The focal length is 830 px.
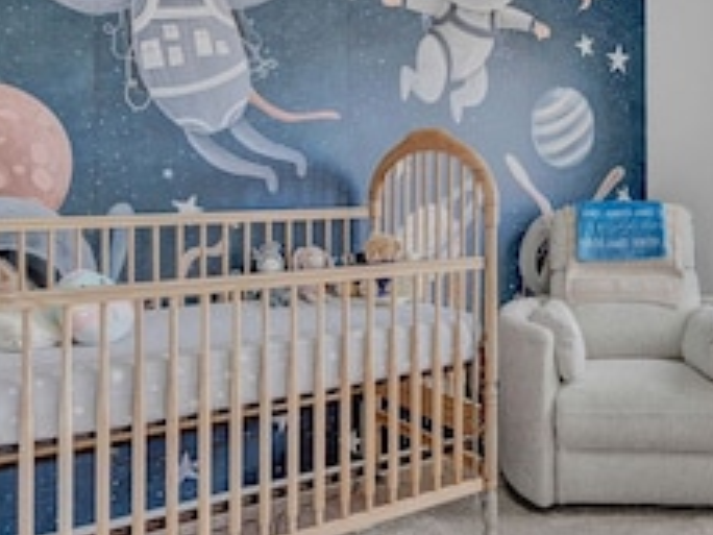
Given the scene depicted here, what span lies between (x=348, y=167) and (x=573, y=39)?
1.29m

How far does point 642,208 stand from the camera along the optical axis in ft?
10.8

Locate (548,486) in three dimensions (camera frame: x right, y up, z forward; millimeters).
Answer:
(651, -703, 2764)

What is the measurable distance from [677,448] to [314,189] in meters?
1.53

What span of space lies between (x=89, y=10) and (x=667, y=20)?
2.52 metres

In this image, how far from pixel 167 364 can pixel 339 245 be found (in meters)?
1.11

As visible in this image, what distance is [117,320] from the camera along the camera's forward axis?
2345 mm

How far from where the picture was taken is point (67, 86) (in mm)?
2622

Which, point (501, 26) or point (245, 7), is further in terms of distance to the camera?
point (501, 26)

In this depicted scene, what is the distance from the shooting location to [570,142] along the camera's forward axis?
11.8ft

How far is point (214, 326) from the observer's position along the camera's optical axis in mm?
2501

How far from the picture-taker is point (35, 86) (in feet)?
8.49

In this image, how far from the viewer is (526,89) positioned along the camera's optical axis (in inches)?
137

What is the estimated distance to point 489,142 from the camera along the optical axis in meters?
3.42

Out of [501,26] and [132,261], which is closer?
[132,261]

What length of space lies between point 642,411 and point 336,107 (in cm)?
151

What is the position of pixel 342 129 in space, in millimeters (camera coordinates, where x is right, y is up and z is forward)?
(-35, 525, 3068)

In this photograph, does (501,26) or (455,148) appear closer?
(455,148)

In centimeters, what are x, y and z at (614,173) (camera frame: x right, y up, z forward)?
(123, 45, 373)

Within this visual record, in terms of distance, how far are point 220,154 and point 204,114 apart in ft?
0.47

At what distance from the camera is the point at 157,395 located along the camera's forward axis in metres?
2.21
